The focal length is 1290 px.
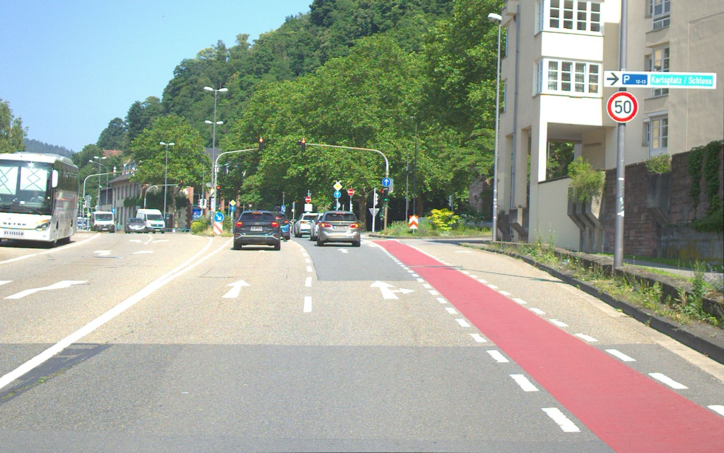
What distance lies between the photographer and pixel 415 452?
26.7 ft

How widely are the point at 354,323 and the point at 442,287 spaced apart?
7742 millimetres

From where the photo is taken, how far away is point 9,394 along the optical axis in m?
10.5

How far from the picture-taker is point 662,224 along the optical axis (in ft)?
132

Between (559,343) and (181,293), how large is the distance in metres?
9.35

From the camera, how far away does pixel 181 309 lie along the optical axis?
1883 cm

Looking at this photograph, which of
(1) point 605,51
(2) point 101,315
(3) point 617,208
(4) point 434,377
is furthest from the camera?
(1) point 605,51

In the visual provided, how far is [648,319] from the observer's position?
17.9m

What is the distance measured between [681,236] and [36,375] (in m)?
27.6

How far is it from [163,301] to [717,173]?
2003 cm

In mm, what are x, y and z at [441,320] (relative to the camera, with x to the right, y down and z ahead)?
(1129, 1339, 17743)

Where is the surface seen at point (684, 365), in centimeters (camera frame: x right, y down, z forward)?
(313, 137, 1245)

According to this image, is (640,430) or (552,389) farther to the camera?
(552,389)

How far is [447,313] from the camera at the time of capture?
1876 cm

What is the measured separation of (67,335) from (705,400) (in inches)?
310

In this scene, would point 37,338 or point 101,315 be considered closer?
point 37,338

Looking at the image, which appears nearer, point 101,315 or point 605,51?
point 101,315

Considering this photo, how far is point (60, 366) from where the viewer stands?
12.0m

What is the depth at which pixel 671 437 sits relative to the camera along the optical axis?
8566 millimetres

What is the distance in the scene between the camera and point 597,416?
31.4 ft

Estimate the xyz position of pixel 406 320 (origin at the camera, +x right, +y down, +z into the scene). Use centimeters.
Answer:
(63, 131, 1731)

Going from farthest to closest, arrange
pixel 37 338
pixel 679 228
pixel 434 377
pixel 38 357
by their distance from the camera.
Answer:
pixel 679 228 → pixel 37 338 → pixel 38 357 → pixel 434 377

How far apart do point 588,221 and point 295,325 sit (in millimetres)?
33253
